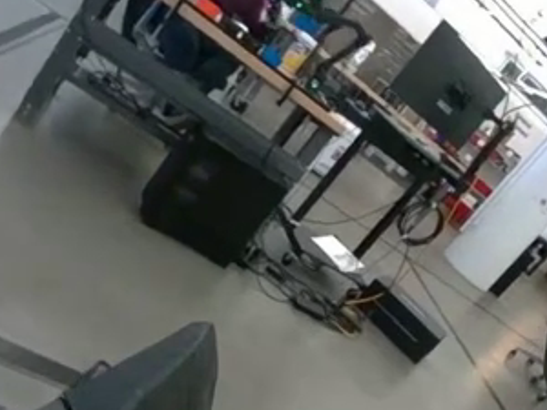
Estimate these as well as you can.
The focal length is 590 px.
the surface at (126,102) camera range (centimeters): 253
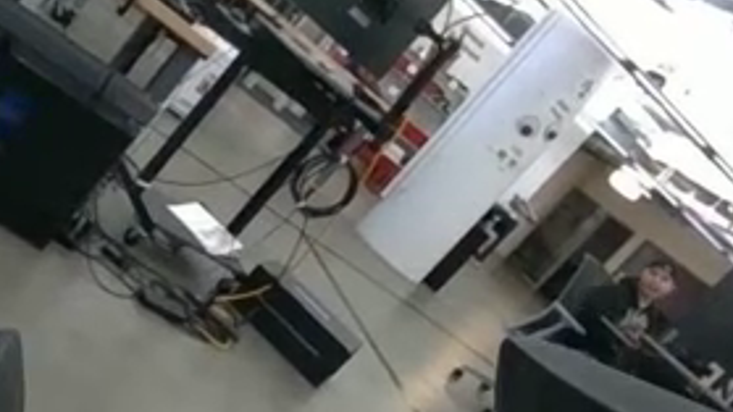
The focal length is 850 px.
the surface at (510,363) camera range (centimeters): 11
